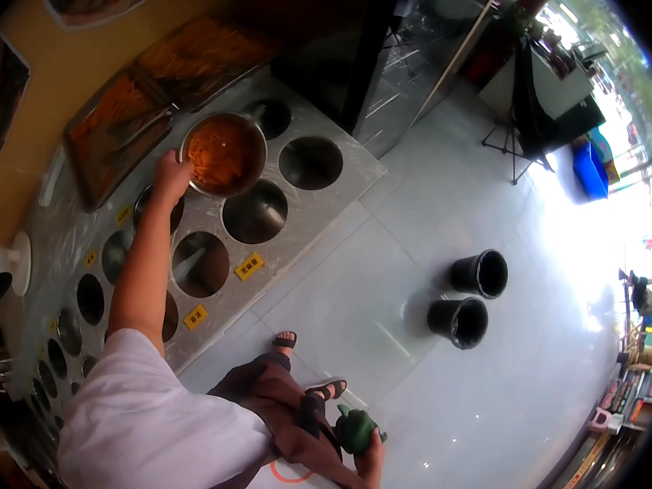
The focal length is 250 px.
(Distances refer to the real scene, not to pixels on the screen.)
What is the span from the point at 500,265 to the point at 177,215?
4.611 feet

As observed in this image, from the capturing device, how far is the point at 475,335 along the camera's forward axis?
1043 millimetres

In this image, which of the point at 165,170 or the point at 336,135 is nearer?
the point at 165,170

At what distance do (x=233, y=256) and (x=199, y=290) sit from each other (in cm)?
21.9

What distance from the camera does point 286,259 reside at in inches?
20.26

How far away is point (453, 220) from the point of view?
1.37 m

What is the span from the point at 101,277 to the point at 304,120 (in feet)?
2.14

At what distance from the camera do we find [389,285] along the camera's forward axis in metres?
1.28

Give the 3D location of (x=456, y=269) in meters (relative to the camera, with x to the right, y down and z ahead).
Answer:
(0.734, 0.136, 1.278)

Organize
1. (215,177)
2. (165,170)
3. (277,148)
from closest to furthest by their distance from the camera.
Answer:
(165,170) → (215,177) → (277,148)

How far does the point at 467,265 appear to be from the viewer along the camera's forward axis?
1193 millimetres

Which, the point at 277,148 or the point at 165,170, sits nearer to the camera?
the point at 165,170

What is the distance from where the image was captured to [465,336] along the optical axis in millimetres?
1036

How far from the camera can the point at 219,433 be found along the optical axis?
0.16m

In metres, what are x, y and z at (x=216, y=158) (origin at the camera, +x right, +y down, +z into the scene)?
(-0.217, -0.172, 0.447)

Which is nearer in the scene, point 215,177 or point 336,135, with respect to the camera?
point 215,177

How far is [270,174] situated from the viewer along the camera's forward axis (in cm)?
54.3

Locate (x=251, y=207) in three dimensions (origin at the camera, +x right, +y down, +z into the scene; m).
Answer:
(-0.229, -0.116, 0.747)

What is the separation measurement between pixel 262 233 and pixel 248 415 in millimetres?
613

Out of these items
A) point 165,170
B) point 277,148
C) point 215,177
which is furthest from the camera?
point 277,148

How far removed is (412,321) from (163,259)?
4.192 feet

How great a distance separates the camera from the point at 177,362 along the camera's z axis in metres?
0.44

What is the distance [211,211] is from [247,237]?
0.24 metres
